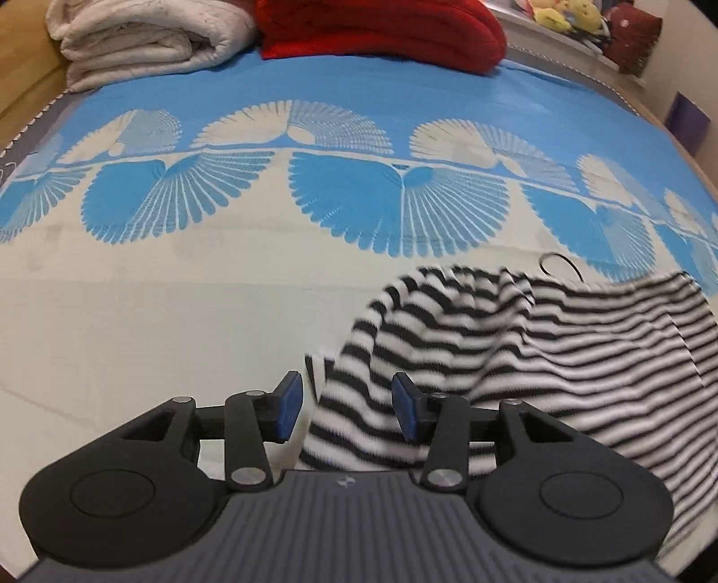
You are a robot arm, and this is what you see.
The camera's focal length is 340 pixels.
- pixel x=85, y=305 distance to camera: 0.249 m
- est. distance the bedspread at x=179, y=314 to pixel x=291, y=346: 0.102 m
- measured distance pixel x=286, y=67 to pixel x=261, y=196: 0.414 m
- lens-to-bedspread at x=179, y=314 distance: 0.254 m
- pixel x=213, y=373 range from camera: 0.231 m
